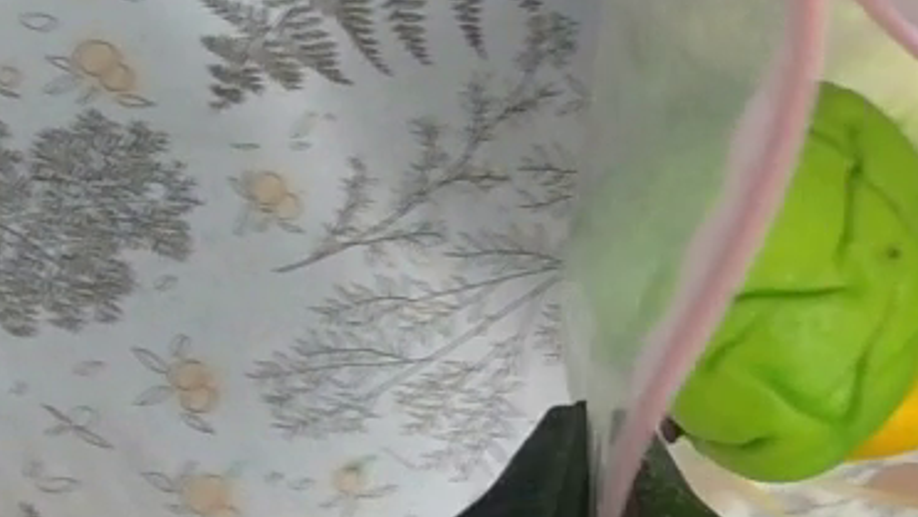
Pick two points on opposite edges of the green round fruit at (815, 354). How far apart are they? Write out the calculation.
Real size ≈ 6.1 cm
Edge pixels: (757, 479), (912, 148)
Size in the image = sqrt((912 - 757)^2 + (479 - 148)^2) = 365 px
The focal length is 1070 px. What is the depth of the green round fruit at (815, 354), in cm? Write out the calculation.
Distance from the camera = focal length * real size / size in the image = 1070 * 6.1 / 365 = 17.9 cm
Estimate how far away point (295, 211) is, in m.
0.324
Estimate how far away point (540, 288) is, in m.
0.348
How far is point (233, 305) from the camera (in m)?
0.322
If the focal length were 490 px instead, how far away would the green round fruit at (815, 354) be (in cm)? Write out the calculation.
Distance from the camera = focal length * real size / size in the image = 490 * 6.1 / 365 = 8.2 cm
